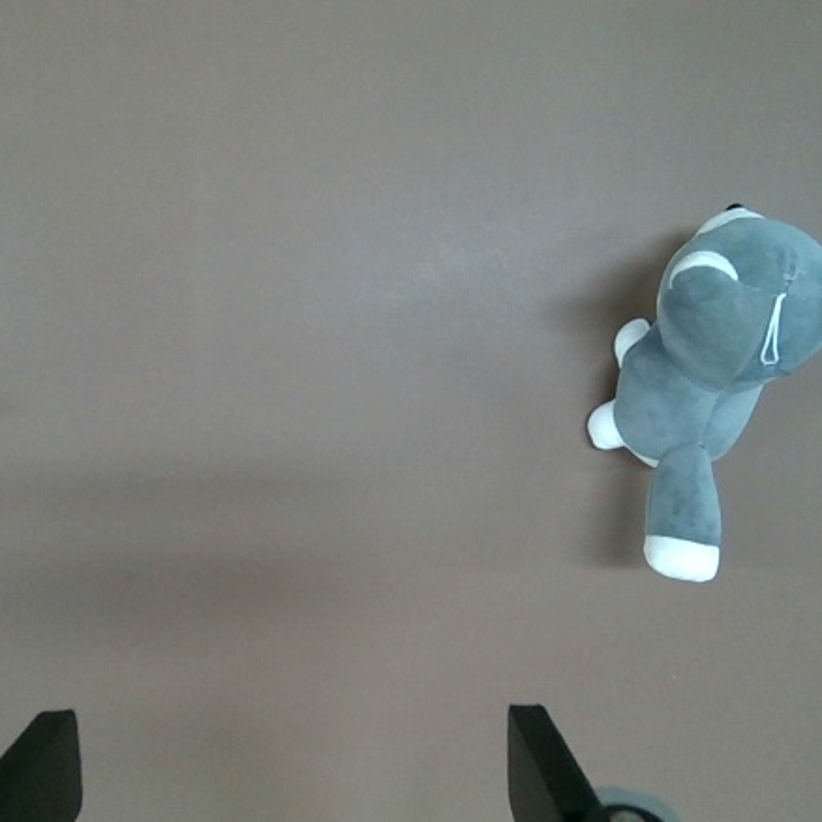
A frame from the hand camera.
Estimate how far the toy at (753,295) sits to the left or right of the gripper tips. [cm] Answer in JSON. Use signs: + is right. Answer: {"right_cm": 27.8}
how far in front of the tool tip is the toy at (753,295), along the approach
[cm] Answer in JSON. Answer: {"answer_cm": 31.3}
